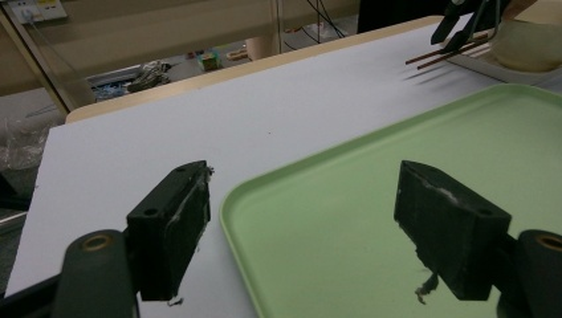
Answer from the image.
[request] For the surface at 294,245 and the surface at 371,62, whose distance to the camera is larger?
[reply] the surface at 371,62
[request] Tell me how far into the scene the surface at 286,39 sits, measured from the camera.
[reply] approx. 225.5 centimetres
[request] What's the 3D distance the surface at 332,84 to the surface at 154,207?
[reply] approx. 36.3 centimetres
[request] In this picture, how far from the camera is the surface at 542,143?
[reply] approx. 27.3 centimetres
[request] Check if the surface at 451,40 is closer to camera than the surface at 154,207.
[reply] no
